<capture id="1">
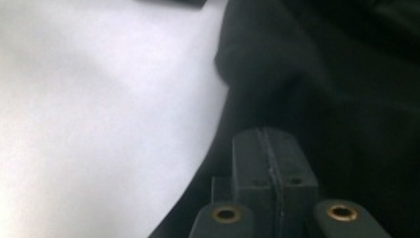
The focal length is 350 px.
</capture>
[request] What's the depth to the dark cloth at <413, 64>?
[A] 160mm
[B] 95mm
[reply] A
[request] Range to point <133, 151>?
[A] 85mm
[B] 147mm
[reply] B
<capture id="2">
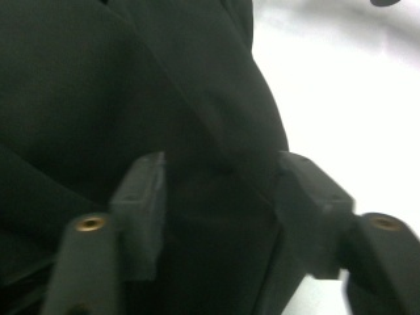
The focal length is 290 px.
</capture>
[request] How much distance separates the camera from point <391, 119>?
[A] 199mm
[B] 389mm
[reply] A
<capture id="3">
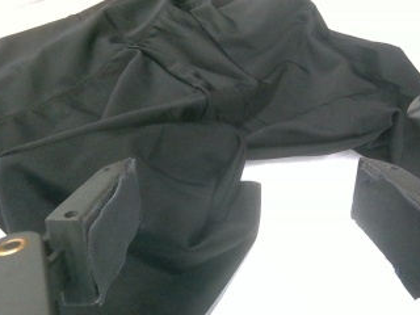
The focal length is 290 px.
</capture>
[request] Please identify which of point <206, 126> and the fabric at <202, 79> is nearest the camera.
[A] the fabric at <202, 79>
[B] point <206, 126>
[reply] B
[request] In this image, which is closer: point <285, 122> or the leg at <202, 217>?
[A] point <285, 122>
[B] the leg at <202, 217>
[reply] B
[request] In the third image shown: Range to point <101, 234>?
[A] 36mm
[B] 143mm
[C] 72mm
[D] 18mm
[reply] C
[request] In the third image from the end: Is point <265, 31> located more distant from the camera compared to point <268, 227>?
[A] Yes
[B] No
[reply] A
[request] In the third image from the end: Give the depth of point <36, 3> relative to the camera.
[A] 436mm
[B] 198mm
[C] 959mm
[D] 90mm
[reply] B
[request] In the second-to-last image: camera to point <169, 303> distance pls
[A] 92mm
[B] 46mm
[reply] A
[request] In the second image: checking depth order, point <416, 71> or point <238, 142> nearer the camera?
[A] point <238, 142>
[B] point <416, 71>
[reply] A
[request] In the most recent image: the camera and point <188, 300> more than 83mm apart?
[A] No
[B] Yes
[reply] B
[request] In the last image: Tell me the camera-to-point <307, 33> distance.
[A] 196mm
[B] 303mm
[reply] B
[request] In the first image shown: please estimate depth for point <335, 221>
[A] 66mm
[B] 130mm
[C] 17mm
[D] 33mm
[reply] A
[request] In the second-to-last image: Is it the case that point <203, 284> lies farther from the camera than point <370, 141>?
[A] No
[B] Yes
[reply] A
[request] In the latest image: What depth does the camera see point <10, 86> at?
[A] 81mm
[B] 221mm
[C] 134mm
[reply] B
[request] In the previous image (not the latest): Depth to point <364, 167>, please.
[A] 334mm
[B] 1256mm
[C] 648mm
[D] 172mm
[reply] D
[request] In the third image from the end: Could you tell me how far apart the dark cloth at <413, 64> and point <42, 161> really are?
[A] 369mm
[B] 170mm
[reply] B
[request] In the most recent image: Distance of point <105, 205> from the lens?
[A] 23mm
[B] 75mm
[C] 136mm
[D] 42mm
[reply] B
